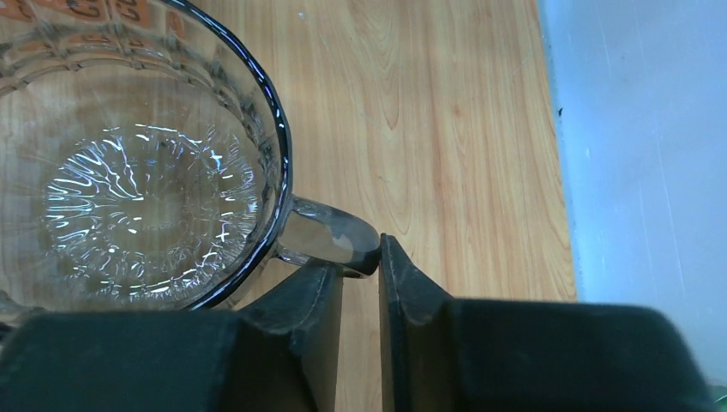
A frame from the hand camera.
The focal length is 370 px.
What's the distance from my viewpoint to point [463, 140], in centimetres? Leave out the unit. 24.1
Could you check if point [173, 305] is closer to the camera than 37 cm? Yes.
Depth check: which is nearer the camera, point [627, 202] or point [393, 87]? point [393, 87]
